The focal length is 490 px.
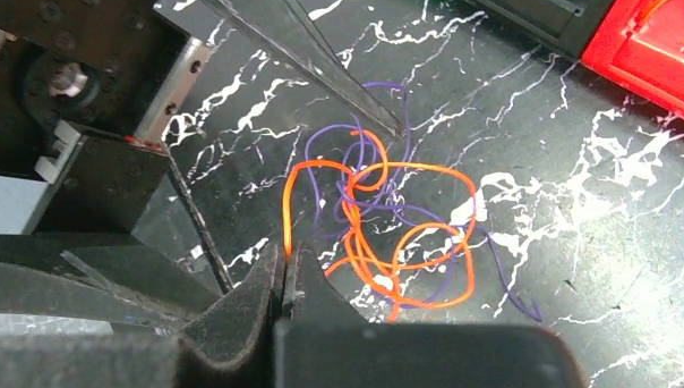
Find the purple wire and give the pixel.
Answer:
(328, 128)

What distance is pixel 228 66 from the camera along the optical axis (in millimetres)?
413

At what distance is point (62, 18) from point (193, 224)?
0.29 metres

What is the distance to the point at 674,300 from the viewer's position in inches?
11.16

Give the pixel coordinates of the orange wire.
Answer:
[445,173]

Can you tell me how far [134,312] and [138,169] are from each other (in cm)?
5.9

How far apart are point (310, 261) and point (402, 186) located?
0.756 ft

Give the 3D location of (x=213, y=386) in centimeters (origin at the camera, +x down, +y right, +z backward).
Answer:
(1.8, -1.2, -4.5)

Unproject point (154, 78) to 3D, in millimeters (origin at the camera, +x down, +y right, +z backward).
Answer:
(-45, -74, -189)

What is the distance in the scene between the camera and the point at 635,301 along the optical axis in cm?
29.0

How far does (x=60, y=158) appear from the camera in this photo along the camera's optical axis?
0.532 ft

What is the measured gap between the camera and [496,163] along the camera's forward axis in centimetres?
32.7

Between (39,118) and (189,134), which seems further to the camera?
(189,134)

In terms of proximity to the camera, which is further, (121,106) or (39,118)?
(121,106)

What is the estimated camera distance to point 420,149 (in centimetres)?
34.6

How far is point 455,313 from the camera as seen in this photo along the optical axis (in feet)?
1.06

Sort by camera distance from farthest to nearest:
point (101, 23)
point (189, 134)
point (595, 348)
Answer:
point (189, 134), point (595, 348), point (101, 23)

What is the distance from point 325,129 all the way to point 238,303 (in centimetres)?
28.9

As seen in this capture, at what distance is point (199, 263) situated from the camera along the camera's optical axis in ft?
1.31
